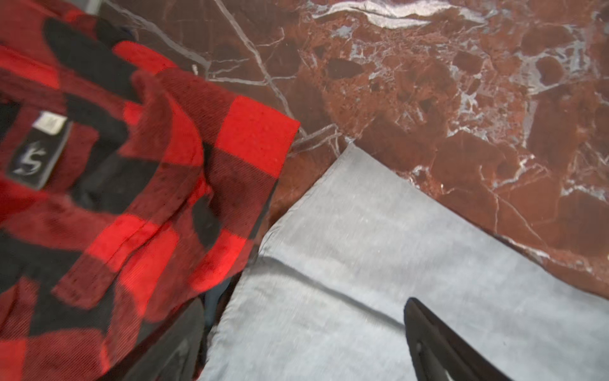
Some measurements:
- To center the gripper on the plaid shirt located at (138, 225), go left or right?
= left
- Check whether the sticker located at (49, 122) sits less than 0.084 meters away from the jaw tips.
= No.
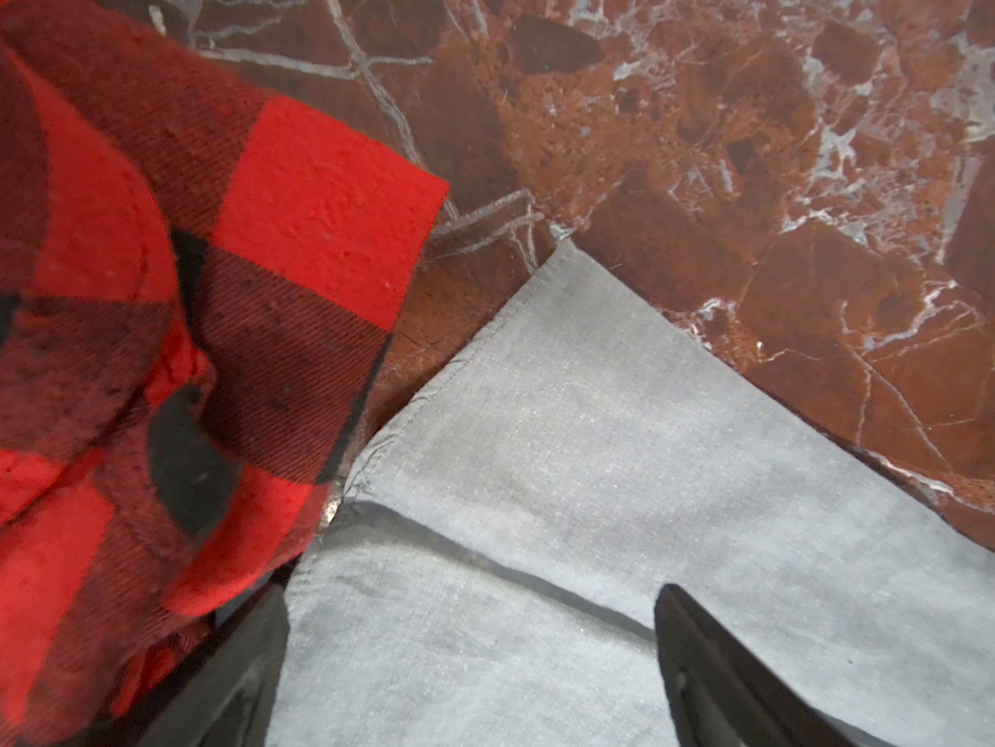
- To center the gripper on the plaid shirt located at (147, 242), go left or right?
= left
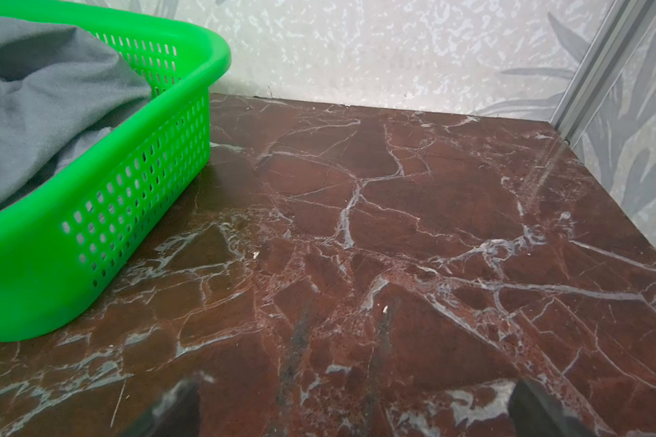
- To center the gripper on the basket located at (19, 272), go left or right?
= left
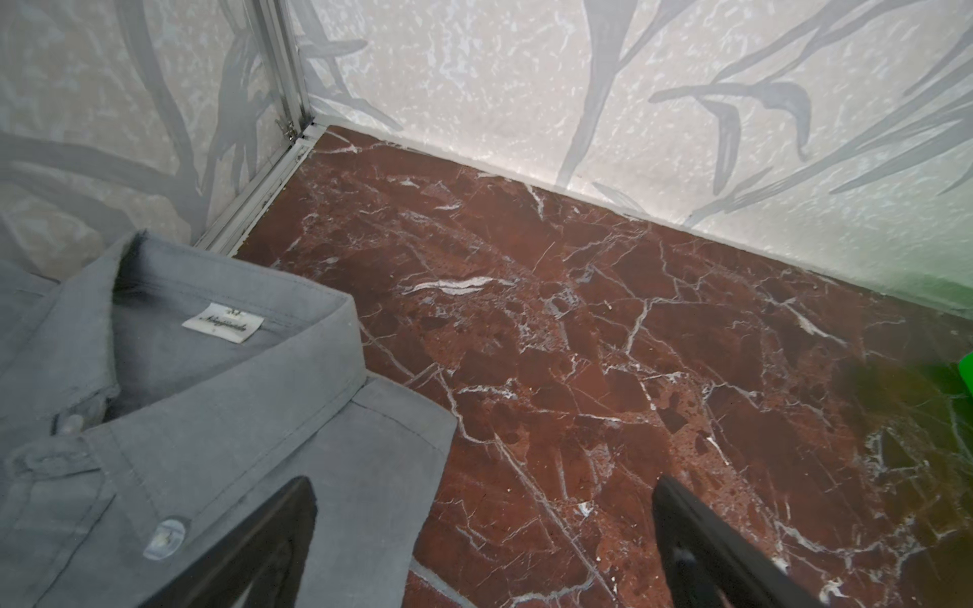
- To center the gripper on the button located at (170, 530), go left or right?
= left
